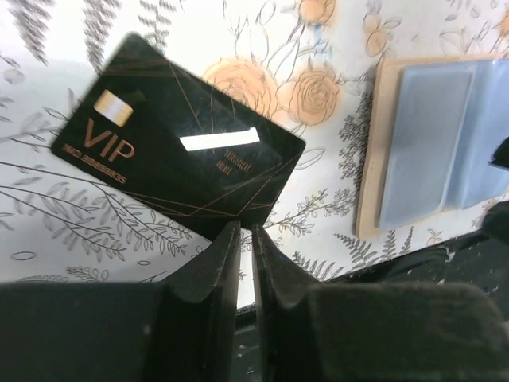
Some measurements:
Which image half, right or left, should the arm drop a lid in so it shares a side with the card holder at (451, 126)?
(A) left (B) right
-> B
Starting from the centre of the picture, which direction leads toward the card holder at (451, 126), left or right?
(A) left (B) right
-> B
